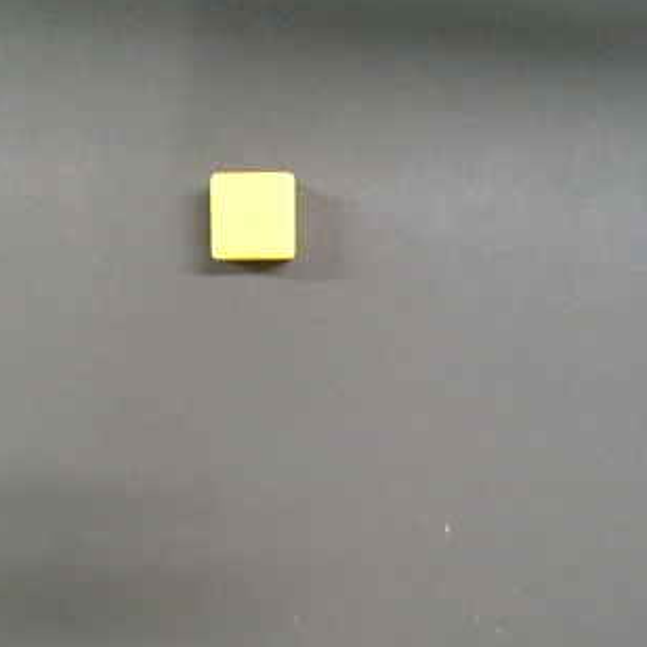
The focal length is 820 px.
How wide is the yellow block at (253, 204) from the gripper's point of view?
Close to 5.0 centimetres.
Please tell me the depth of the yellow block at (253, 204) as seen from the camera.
48.1 centimetres or so.
